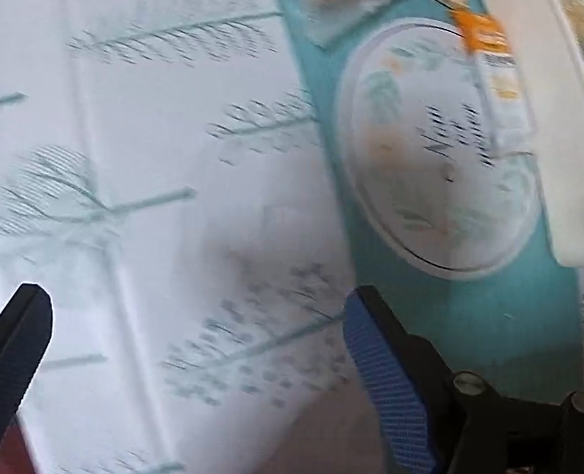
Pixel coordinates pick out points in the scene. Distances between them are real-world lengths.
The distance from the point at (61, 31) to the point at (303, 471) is thirty-four centimetres.
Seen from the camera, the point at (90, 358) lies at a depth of twenty-four centimetres.
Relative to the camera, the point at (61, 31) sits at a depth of twenty-four centimetres.
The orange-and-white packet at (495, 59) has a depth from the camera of thirty-two centimetres.
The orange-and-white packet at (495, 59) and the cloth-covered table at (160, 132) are twenty-seven centimetres apart.
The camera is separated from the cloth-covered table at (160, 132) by twenty-six centimetres.
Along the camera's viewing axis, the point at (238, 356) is twenty-six centimetres out.
